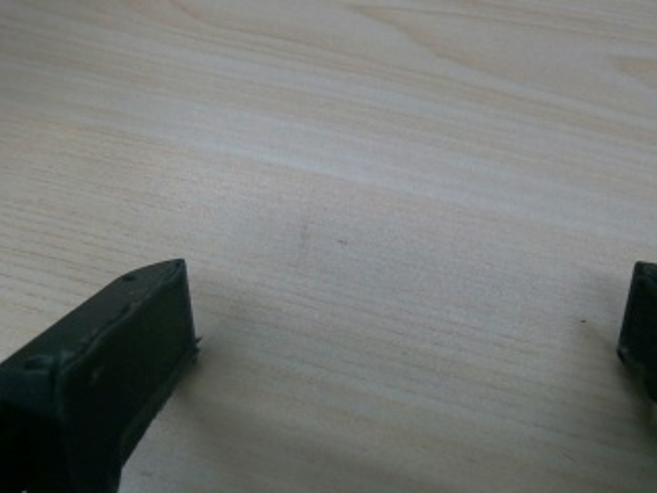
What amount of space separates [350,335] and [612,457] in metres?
0.057

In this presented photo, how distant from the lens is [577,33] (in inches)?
5.31

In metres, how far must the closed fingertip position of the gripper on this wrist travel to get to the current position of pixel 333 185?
0.028

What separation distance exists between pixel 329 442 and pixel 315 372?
1.4 centimetres

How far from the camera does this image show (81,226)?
114 millimetres

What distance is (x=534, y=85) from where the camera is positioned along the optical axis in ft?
0.415

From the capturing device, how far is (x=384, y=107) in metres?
0.126

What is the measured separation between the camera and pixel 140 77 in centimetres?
13.8

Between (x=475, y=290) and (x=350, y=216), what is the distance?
3.5 centimetres

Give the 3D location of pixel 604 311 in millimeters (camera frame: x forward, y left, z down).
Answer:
(95, -62, 15)

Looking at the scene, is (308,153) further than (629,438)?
Yes

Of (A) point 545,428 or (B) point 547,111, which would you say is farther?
(B) point 547,111

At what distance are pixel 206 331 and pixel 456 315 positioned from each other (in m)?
0.055

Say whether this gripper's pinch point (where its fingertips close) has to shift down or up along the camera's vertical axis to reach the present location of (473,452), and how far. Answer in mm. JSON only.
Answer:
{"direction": "down", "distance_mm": 33}

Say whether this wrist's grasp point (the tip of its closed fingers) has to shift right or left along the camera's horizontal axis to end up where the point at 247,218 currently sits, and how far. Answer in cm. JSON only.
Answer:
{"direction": "left", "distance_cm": 3.8}

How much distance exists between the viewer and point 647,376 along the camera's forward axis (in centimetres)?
7.4

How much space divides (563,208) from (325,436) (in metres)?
0.078

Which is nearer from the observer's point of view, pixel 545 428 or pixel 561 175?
pixel 545 428

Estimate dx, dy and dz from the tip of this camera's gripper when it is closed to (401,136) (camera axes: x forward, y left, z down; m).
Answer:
(0.010, -0.001, -0.036)

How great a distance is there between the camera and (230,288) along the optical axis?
10.4 centimetres

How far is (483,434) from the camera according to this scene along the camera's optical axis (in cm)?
8.5

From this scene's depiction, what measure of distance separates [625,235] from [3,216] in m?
0.153

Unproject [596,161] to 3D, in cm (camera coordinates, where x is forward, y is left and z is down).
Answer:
(11.3, -7.2, -2.3)

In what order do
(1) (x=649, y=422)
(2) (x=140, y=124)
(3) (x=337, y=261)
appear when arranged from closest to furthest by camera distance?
(1) (x=649, y=422), (3) (x=337, y=261), (2) (x=140, y=124)

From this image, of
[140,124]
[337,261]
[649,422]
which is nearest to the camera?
[649,422]

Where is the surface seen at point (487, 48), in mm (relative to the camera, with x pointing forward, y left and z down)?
(135, -50, -62)

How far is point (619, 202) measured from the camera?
0.351 feet
